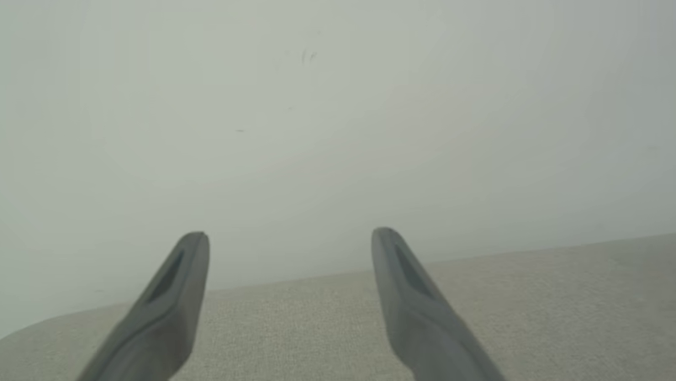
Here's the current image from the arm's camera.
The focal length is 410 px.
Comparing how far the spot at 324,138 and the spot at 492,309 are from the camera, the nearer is the spot at 492,309.
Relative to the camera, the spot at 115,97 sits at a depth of 56.2 cm.
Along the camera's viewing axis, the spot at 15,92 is 54.1 cm out.
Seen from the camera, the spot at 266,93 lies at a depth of 59.0 cm.
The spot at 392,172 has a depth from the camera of 64.9 cm.
